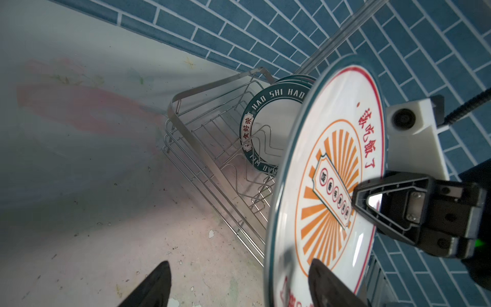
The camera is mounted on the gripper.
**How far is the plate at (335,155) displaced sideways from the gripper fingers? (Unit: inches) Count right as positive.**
2.9

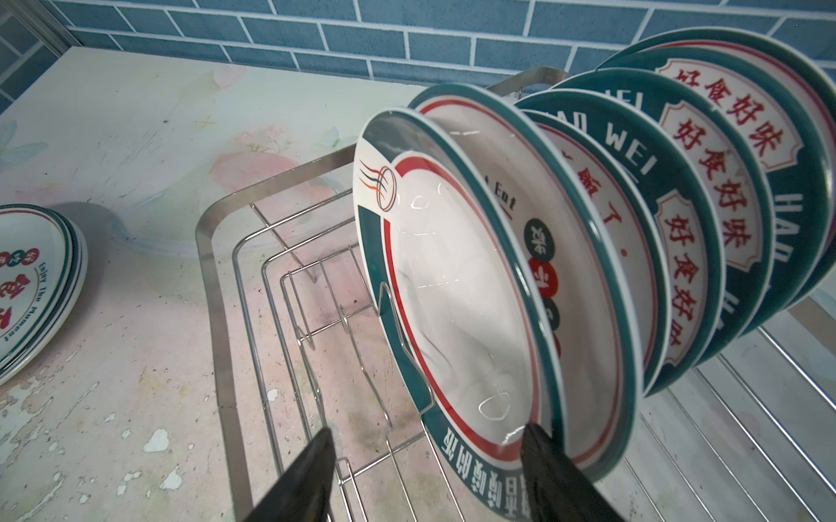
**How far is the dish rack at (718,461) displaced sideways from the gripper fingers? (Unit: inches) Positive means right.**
9.2

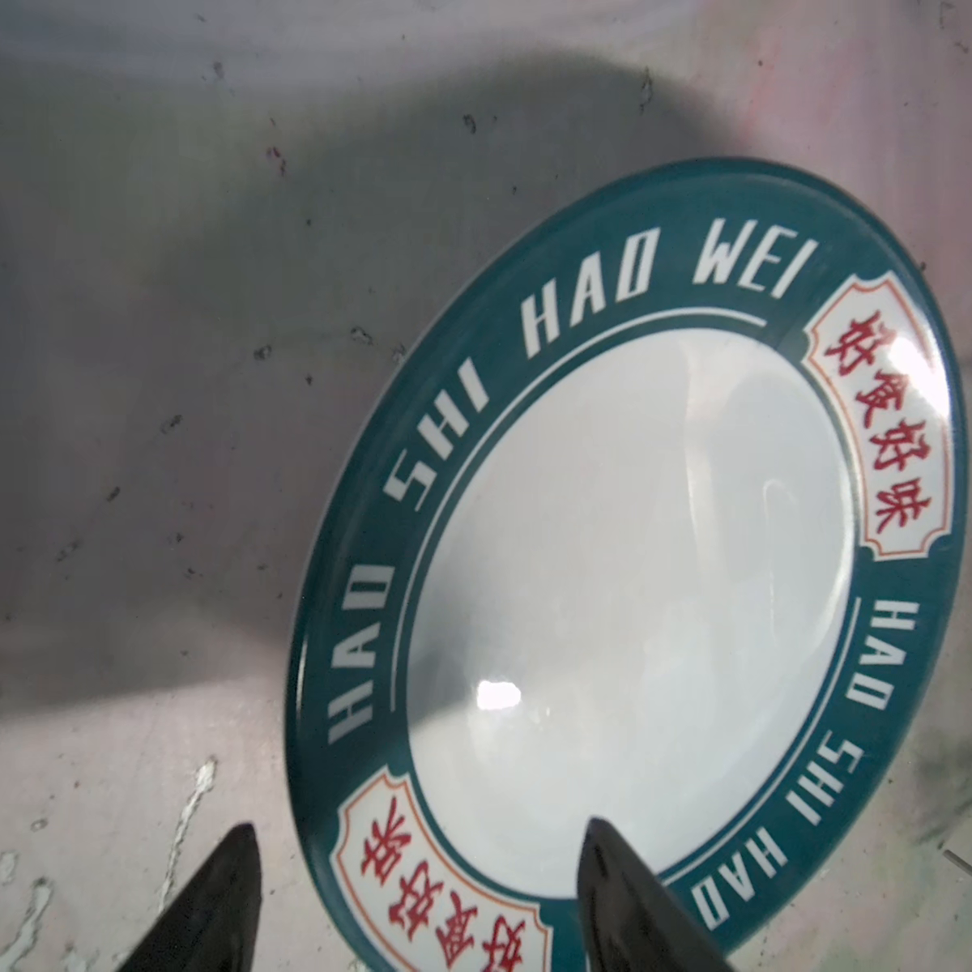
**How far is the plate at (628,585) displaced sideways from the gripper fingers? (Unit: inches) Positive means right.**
2.2

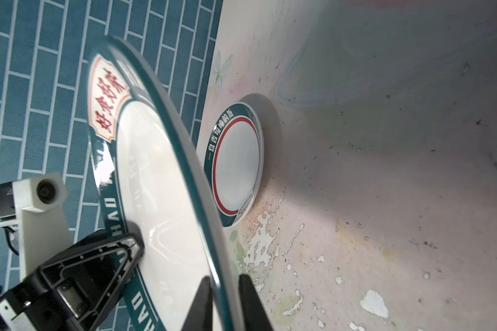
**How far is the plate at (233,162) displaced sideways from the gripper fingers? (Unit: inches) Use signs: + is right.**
1.0

